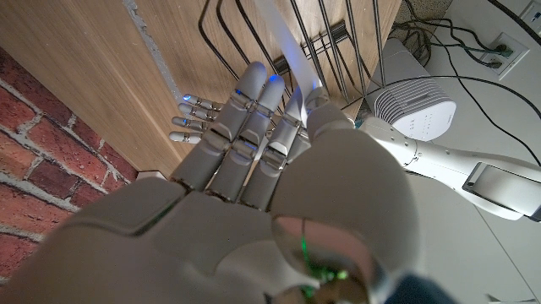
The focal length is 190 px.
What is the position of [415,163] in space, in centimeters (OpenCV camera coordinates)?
(29.6, 1.0, 39.3)

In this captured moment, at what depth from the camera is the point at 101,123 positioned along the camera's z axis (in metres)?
0.488

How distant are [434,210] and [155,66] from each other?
1.629 m

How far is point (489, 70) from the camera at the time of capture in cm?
92.7

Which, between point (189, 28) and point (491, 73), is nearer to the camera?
point (189, 28)

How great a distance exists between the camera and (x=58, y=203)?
0.414 meters

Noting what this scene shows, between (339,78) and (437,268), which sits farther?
(437,268)

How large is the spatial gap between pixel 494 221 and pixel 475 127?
1.506ft

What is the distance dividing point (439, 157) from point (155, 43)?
598mm

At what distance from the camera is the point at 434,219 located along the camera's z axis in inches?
48.52

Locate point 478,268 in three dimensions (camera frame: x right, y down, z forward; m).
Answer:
(1.075, 0.539, 0.991)

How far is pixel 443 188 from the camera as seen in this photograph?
1203mm

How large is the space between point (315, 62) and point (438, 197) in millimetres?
1367

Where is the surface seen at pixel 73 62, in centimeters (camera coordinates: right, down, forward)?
(-39.2, -17.4, 36.8)

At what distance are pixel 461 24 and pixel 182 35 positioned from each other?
144.5 cm

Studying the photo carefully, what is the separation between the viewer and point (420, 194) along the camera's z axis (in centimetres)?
134.5

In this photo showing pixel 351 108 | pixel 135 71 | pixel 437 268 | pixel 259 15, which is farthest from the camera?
pixel 437 268

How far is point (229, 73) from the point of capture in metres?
0.409

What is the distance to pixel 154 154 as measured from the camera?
597mm

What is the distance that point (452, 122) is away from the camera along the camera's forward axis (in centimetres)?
113.2

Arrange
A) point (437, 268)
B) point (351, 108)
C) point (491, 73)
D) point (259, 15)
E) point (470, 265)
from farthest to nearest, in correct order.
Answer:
point (437, 268) → point (470, 265) → point (491, 73) → point (351, 108) → point (259, 15)

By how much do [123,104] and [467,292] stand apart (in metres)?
1.714

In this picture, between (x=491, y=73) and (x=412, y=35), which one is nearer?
(x=491, y=73)
